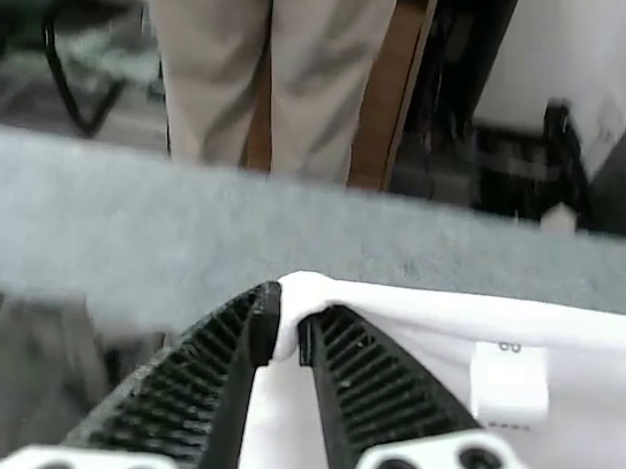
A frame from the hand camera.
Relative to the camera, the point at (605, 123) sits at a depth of 117.4 cm.
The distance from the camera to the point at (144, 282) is 38.0 cm.
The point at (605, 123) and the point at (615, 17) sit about 22.4 cm from each other.
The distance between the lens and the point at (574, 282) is 38.4 cm.
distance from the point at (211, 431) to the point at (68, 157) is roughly 46.1 cm
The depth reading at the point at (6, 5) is 115.1 cm.
